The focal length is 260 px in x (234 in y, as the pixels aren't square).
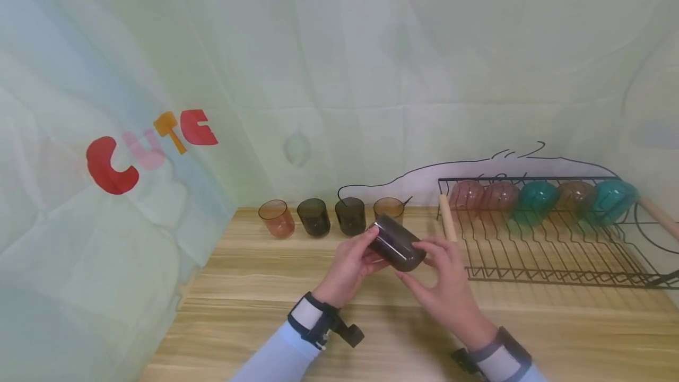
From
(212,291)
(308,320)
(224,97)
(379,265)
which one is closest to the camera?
(308,320)

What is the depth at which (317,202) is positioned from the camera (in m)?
0.642

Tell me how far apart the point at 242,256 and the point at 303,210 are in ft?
0.682

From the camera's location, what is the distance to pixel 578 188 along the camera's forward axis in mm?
590

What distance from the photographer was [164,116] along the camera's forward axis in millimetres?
524

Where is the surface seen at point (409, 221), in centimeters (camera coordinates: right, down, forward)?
(16.4, 9.3, 71.0)

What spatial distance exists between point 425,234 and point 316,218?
0.939 feet

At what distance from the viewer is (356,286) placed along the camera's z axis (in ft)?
1.395

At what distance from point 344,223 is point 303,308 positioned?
0.290 metres

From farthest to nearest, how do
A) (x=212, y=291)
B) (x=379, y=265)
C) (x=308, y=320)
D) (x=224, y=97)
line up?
(x=212, y=291) → (x=224, y=97) → (x=379, y=265) → (x=308, y=320)

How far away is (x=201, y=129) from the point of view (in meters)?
0.594

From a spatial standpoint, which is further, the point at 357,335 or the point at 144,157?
the point at 144,157

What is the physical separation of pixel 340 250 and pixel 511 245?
39.8cm

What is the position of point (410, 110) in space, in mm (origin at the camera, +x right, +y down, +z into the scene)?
(122, -179, 521)

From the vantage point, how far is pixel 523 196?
1.963 ft

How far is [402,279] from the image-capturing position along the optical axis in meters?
0.423

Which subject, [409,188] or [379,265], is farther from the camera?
[409,188]

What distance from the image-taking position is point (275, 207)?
0.641 m

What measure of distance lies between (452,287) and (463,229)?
0.276 m

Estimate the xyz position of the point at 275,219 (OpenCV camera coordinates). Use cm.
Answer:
(-18.5, 7.6, 64.1)

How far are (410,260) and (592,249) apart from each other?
432 millimetres

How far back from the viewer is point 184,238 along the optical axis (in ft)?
1.907

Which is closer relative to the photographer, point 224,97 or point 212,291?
point 224,97
